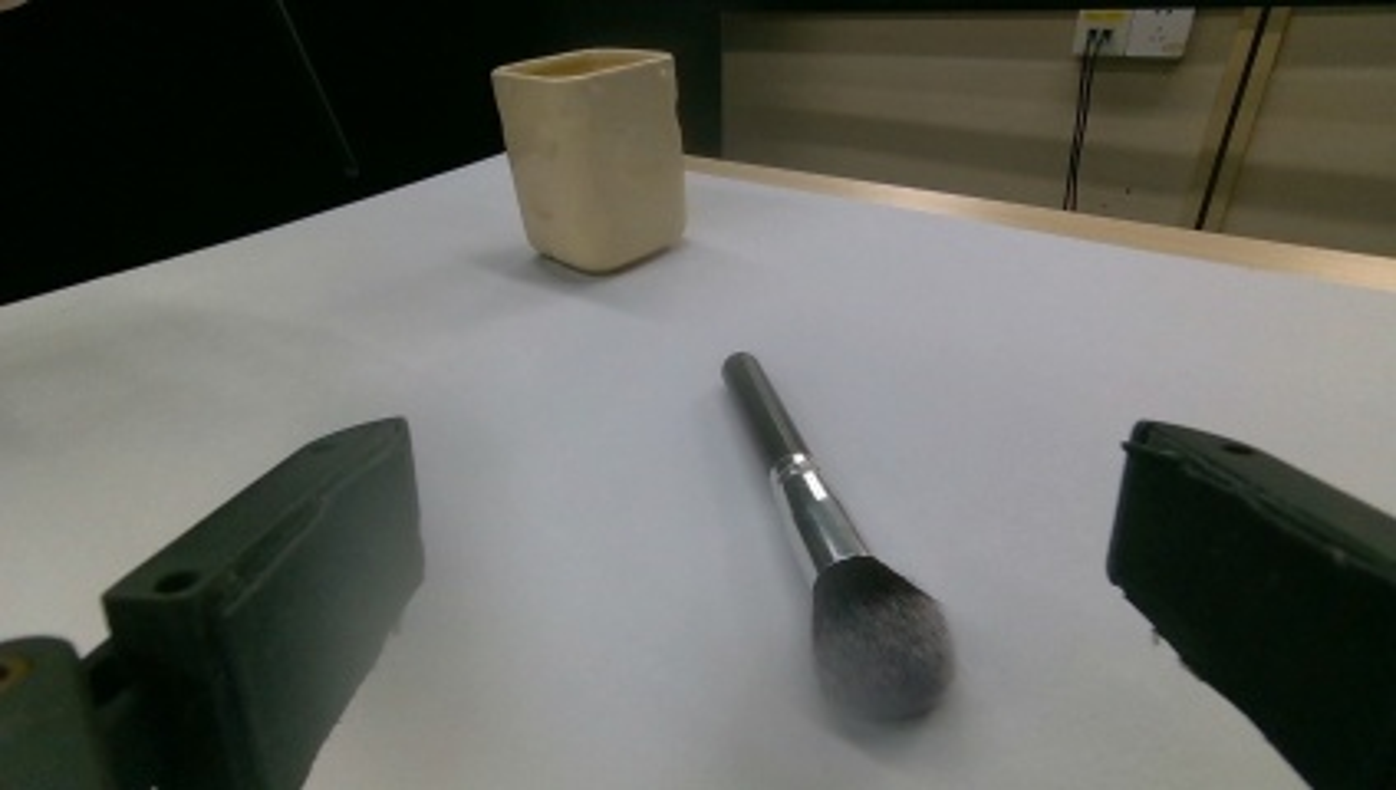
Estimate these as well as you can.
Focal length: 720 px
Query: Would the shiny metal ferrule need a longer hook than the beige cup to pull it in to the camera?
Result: no
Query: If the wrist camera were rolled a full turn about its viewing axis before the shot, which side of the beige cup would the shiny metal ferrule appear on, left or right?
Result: right
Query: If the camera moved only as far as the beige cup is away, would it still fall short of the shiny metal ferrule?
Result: no
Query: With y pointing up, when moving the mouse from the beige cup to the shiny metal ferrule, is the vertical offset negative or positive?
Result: negative
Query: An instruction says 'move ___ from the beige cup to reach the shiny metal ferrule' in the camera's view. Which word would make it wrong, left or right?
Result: left
